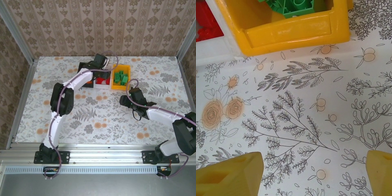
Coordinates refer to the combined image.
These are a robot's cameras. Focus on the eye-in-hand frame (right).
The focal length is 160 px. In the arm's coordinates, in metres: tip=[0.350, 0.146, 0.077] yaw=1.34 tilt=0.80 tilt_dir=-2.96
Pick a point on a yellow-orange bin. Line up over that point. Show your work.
Yellow-orange bin: pixel (295, 32)
Where the gripper would land: (339, 152)
Offset right in the image ≈ -0.025 m
Offset up in the image ≈ 0.109 m
Image right, in the arm's axes = (cos(yaw), sin(yaw)) = (cos(1.34), sin(1.34)) = (0.229, 0.973)
Image up, in the arm's axes = (-sin(yaw), cos(yaw)) = (-0.973, 0.229)
Move = offset right · image right + offset up · image up = -0.025 · (0.229, 0.973) + 0.109 · (-0.973, 0.229) = (-0.112, 0.001) m
New position = tip + move = (0.350, 0.146) + (-0.112, 0.001) = (0.238, 0.147) m
Length of the move = √((-0.112)² + 0.001²) = 0.112 m
Lined up before moving (within 0.02 m)? 0.112 ≥ 0.02, so no
